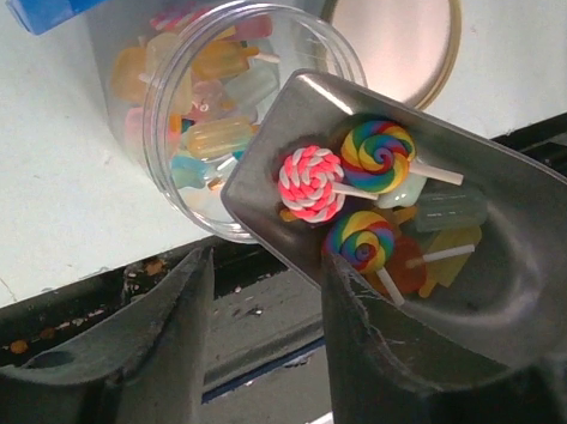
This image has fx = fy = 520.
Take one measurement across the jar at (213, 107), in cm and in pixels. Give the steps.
True span ≈ 7.3 cm
Edge pixels: (157, 187), (285, 6)
Span in the image = √((285 - 157)² + (187 - 6)²) = 222 px
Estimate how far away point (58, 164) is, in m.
0.205
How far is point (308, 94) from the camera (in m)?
0.170
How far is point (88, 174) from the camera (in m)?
0.213
